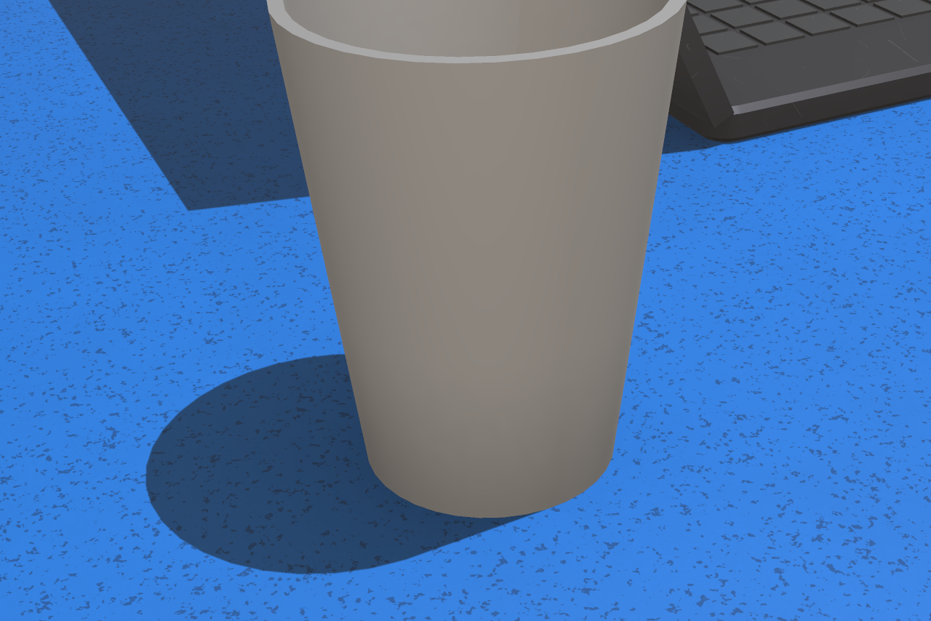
Operator: From this vantage point, how far off is the cup @ (483, 227)?
Robot: 260 mm.
Operator: Quick check: how far is the spot at (625, 106) from the cup @ (483, 227)?
Robot: Straight line: 33 mm.
Operator: I need the actual distance from the spot at (150, 606) to the spot at (662, 23), not the on-screen one.
Robot: That's roughly 145 mm.
Operator: What's the as-the-crow-flies distance from the spot at (304, 36) to the spot at (246, 275)?
Robot: Just about 150 mm.
Operator: Which of these is closer to the viewer: the spot at (625, 106) or the spot at (246, 275)?
Robot: The spot at (625, 106) is nearer the lens.
Operator: Is the spot at (639, 345) in excess of 200 mm from the lens? (Y/N)
Robot: Y
Operator: What is the Euclidean distance between the spot at (639, 345) and the spot at (398, 124)?
Robot: Roughly 128 mm in a straight line.
Operator: 100 mm — is the spot at (662, 23) closer than that to the camera? (Y/N)
Robot: N
